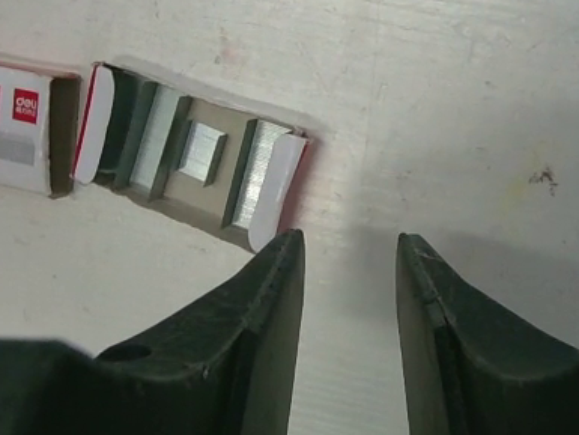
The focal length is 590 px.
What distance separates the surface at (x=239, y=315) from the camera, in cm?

9.3 centimeters

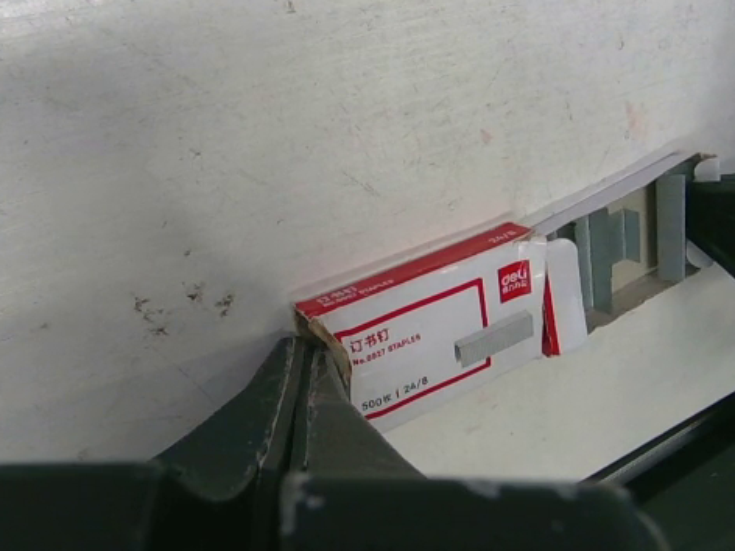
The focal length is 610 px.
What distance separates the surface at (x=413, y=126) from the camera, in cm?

15.0 centimeters

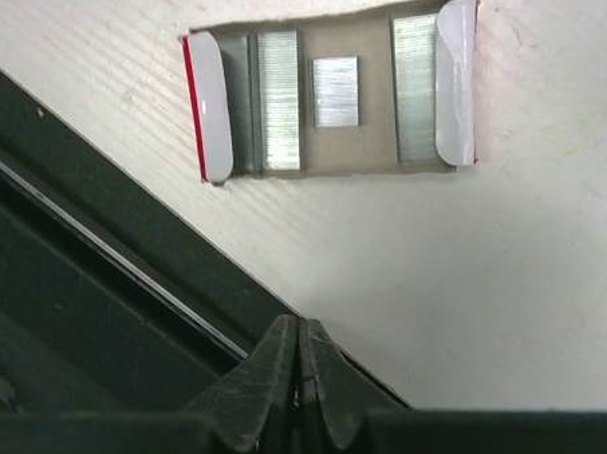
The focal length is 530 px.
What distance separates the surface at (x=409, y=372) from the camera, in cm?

15.5 centimeters

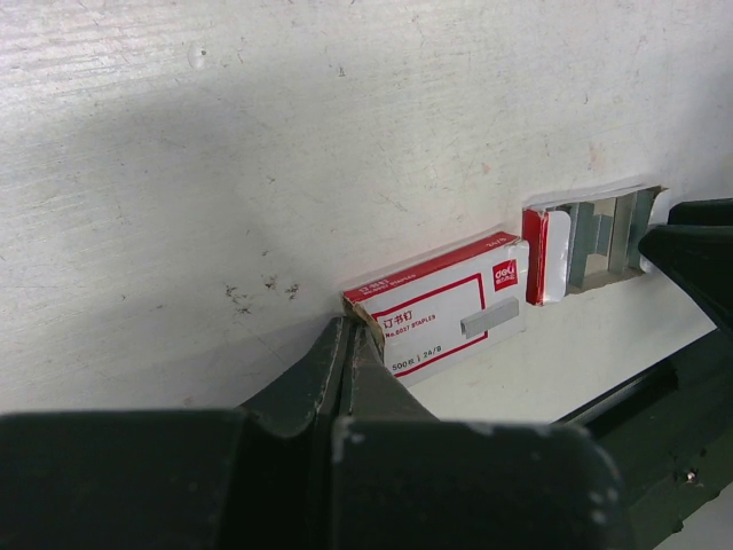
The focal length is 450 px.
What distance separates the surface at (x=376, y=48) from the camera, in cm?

12.9 centimeters

